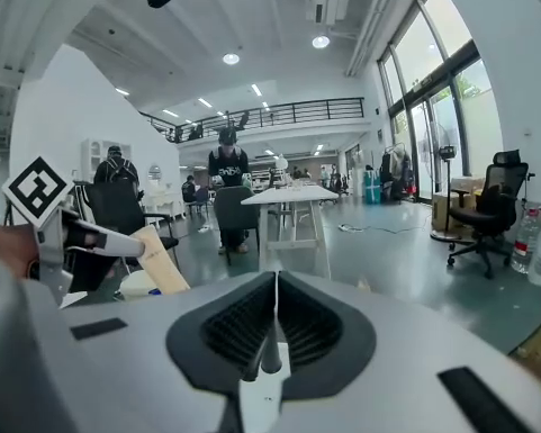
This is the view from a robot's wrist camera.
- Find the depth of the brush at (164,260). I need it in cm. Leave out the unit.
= 25
